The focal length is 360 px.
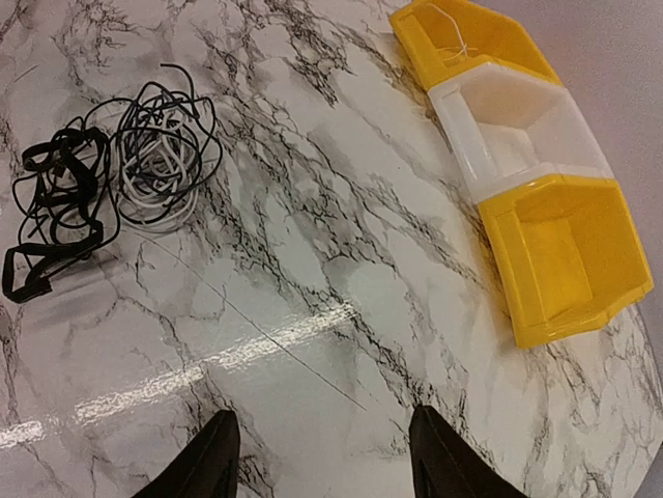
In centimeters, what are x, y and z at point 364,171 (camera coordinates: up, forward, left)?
(5.9, 27.9, -3.2)

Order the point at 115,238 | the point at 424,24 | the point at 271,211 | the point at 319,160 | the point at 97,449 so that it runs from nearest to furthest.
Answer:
the point at 97,449
the point at 115,238
the point at 271,211
the point at 319,160
the point at 424,24

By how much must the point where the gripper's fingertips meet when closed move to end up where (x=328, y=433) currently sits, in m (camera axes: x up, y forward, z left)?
(-0.063, 0.107, -0.002)

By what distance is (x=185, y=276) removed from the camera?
21.0cm

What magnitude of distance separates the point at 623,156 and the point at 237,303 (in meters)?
0.49

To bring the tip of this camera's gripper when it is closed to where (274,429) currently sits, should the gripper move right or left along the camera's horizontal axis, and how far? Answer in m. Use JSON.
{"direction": "left", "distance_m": 0.030}

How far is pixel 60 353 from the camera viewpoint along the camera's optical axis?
0.17 m

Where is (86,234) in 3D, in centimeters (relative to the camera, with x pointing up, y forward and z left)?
(0.7, 19.6, 15.3)

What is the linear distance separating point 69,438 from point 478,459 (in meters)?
0.21

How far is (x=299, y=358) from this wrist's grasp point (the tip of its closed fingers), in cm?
12.1

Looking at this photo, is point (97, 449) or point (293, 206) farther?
point (293, 206)

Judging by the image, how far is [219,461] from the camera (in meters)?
0.07

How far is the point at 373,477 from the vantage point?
7.71 inches

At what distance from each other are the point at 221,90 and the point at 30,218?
179 mm

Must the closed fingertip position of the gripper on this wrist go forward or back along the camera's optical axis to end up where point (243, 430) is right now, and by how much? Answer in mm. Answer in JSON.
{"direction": "forward", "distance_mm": 94}

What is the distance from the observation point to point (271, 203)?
245 millimetres

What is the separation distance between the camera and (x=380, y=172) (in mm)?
284

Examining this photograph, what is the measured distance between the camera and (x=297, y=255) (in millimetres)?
237

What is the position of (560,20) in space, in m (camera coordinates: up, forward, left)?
(0.309, 0.345, -0.325)

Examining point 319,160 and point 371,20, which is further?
point 371,20

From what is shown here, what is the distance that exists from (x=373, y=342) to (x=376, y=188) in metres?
0.12

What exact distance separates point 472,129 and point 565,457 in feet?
1.03

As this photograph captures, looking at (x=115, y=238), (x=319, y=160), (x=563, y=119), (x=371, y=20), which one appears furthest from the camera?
(x=371, y=20)

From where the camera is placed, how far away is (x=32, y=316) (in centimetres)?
16.9

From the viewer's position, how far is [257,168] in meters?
0.25

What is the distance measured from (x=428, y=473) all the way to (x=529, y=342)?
0.636ft

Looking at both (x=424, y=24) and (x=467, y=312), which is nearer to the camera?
(x=467, y=312)
